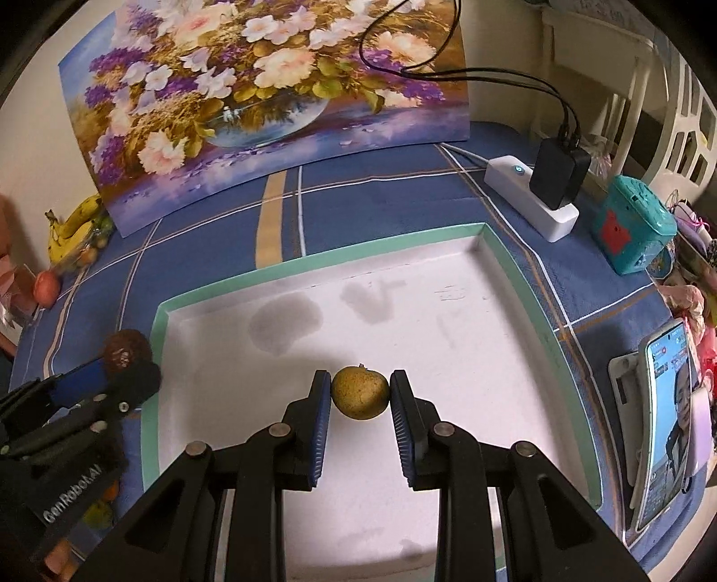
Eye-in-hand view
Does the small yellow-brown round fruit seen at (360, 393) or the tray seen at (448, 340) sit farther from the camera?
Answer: My answer is the tray.
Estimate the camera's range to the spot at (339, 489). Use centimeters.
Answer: The spot at (339, 489) sits about 14.2 centimeters away.
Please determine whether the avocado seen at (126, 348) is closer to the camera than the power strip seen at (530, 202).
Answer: yes
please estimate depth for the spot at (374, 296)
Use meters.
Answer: About 0.210 meters.
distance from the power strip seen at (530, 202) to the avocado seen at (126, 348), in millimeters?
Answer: I get 347 millimeters.
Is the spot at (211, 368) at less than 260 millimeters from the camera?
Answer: yes
